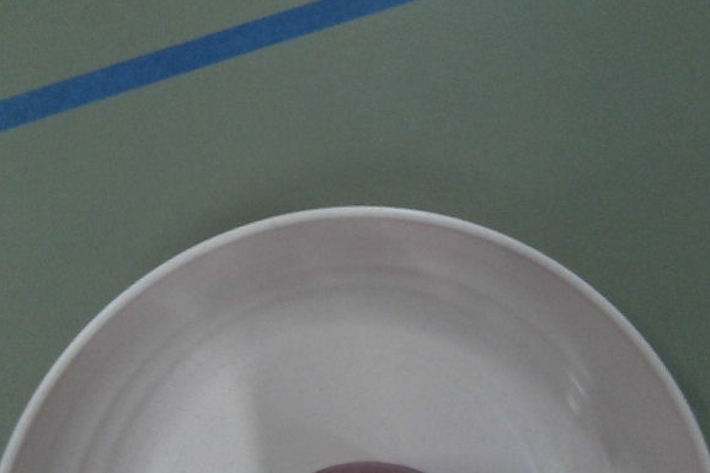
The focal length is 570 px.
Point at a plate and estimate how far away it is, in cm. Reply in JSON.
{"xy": [314, 339], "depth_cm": 17.3}
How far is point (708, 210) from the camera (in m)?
0.190
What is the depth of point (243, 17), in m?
0.189
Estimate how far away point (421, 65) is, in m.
0.190
